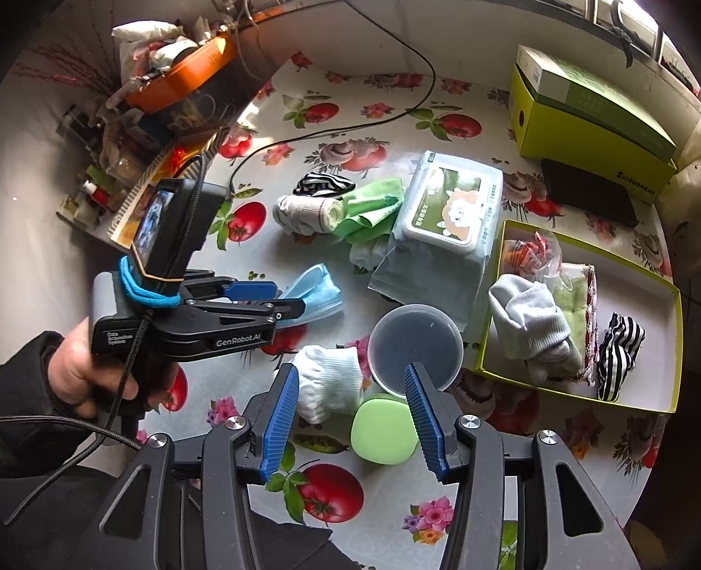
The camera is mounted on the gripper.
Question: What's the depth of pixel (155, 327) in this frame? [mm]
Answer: 125 mm

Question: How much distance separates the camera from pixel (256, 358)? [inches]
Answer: 11.1 in

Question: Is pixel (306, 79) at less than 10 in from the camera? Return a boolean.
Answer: false

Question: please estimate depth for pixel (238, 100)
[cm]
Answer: 53.0 cm

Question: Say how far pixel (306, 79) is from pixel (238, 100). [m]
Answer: 0.208 m

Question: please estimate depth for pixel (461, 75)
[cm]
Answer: 37.1 cm

